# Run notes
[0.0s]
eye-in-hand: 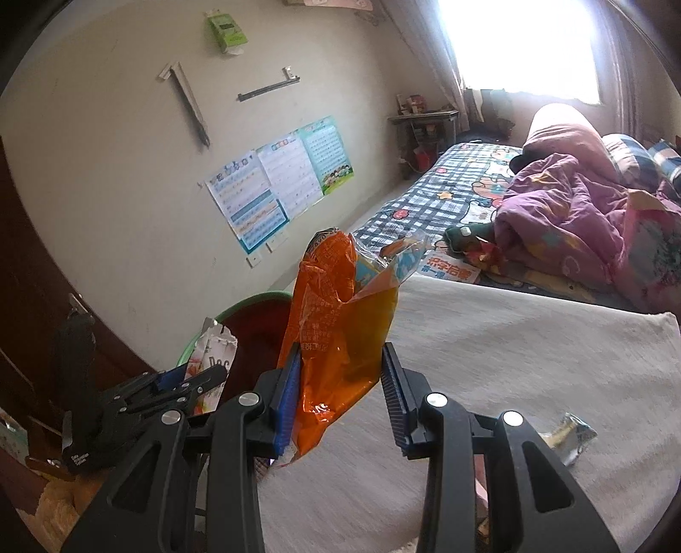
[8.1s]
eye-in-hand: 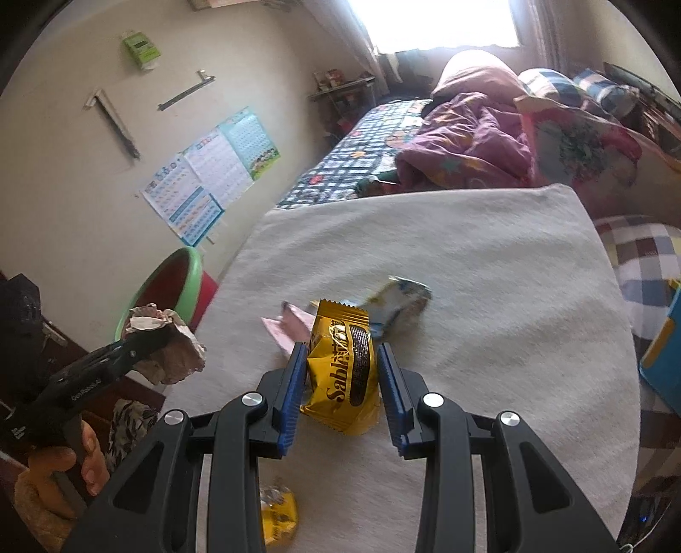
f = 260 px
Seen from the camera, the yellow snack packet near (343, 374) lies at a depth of 0.11 m.
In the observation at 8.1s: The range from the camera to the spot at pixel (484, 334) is 0.21 m.
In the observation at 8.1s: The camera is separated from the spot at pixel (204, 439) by 0.06 m.
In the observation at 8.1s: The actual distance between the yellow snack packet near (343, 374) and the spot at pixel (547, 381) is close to 0.18 m.
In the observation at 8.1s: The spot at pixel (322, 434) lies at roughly 0.20 m from the camera.
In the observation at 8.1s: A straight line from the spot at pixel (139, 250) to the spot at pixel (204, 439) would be 1.73 m long.
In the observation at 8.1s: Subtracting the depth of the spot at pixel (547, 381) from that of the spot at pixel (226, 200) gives 1.62 m.
